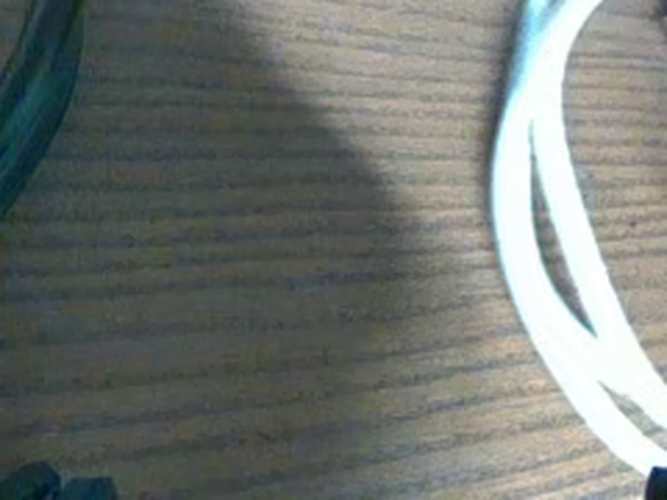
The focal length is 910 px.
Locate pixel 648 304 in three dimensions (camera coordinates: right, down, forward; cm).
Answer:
(6.1, 1.0, 17.3)

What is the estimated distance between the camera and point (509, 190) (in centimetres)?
15.8

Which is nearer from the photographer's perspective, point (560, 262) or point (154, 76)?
point (154, 76)

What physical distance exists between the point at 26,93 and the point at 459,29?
7.9 centimetres

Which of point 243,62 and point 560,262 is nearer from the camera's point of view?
point 243,62

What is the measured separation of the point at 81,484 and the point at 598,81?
0.123 metres

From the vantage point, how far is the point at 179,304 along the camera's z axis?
125 mm

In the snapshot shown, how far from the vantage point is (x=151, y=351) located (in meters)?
0.122

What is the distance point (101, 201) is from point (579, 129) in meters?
0.094

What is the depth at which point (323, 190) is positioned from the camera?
140 millimetres

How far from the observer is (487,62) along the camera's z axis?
16.2 cm

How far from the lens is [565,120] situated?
170 millimetres

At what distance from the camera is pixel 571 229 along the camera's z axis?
6.51 inches

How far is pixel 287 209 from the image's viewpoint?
0.447ft

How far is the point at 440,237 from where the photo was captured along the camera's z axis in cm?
15.0

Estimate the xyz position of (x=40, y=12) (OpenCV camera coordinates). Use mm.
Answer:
(-39, -32, 120)

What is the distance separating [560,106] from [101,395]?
3.95 inches

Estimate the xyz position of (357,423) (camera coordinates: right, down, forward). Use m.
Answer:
(0.004, 0.026, 0.136)

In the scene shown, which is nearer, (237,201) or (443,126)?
(237,201)

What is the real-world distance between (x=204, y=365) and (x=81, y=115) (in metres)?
0.038
